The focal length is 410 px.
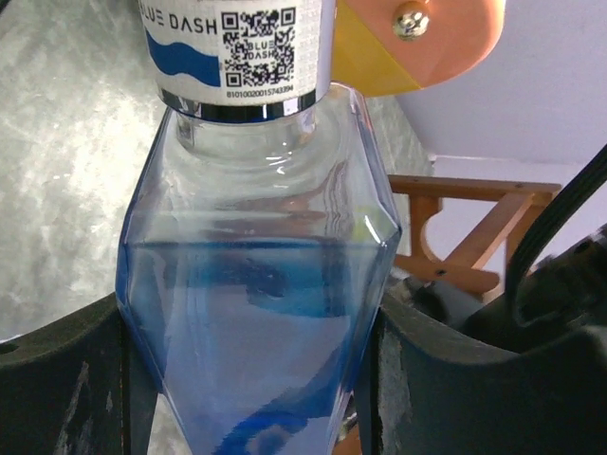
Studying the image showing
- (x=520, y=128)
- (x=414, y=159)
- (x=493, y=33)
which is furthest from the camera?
(x=414, y=159)

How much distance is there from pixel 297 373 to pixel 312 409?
2.0 centimetres

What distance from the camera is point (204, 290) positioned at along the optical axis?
3.22 inches

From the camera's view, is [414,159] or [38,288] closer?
[38,288]

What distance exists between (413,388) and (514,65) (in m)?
0.63

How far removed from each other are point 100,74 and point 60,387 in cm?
31.0

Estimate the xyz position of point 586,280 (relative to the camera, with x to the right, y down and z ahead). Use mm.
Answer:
(89, 17, 136)

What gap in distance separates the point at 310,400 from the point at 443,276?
199 mm

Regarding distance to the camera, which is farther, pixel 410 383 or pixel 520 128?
pixel 520 128

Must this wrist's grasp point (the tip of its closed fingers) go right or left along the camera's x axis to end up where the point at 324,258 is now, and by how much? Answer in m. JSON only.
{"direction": "right", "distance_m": 0.020}

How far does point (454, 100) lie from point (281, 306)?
69.8 cm

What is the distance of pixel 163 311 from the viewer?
8.6 cm

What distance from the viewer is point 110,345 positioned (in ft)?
0.29

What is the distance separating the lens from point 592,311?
0.13 m

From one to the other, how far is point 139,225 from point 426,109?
0.73 metres

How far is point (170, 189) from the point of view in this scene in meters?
0.08

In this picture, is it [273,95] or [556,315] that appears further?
[556,315]

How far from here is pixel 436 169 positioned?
2.870 ft

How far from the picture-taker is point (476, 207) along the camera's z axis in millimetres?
794

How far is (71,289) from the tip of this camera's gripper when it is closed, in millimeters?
241

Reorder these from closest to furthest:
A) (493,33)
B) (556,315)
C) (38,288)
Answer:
(556,315)
(493,33)
(38,288)

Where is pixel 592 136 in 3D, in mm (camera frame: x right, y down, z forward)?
(450, -142, 669)

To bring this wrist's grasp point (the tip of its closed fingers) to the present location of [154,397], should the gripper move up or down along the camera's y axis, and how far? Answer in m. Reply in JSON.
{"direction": "down", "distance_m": 0.032}

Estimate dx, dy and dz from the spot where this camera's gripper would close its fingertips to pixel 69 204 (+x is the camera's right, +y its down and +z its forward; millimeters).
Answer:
(-166, -36, 158)

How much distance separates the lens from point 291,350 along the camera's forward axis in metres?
0.09

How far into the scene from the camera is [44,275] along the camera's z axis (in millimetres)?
298

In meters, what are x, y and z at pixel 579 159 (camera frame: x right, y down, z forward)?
(0.468, -0.116, 0.729)
